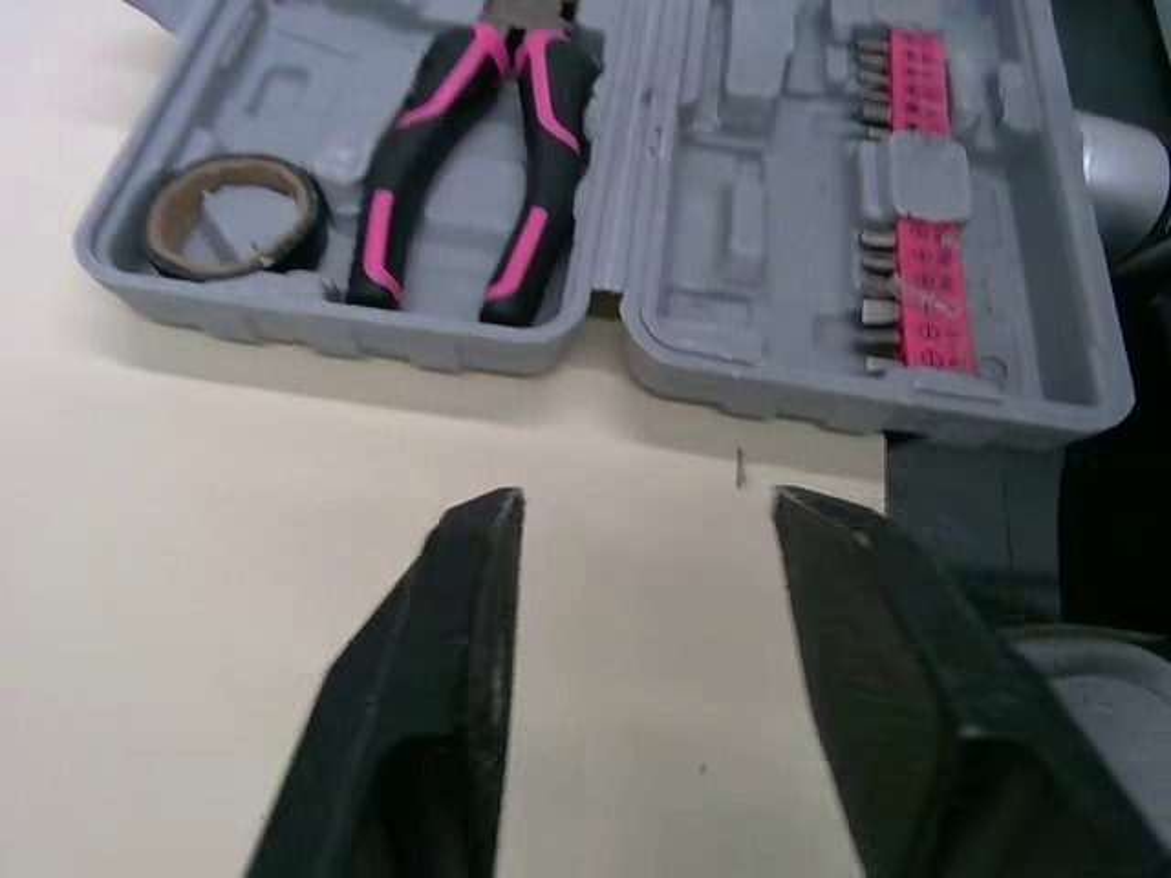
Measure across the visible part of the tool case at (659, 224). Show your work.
Real size: about 25.0 cm
Endpoints: (83, 224), (1095, 224)
Size in the image = 1095 - 83 = 1012 px
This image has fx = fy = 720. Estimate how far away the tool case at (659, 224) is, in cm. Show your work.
Distance = focal length * real size / size in the image = 720 * 25.0 / 1012 = 17.8 cm
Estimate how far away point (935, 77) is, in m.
0.208
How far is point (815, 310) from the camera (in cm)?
18.2
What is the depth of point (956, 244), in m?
0.182
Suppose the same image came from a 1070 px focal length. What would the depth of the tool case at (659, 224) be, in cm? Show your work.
Distance = focal length * real size / size in the image = 1070 * 25.0 / 1012 = 26.4 cm
